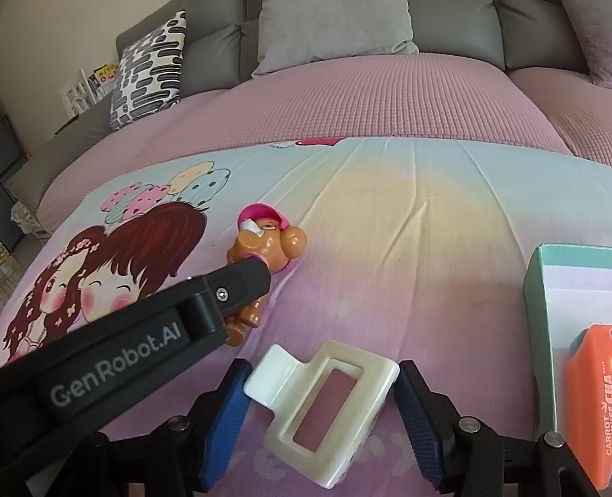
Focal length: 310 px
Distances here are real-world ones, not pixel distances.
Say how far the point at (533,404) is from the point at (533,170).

They're about 18.7 cm apart.

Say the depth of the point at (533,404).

9.0 cm or so.

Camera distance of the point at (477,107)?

Around 31.5 cm.

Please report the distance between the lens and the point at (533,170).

Roughly 19.1 cm from the viewpoint.

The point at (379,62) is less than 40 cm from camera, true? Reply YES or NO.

NO

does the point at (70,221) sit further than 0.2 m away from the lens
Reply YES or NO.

YES

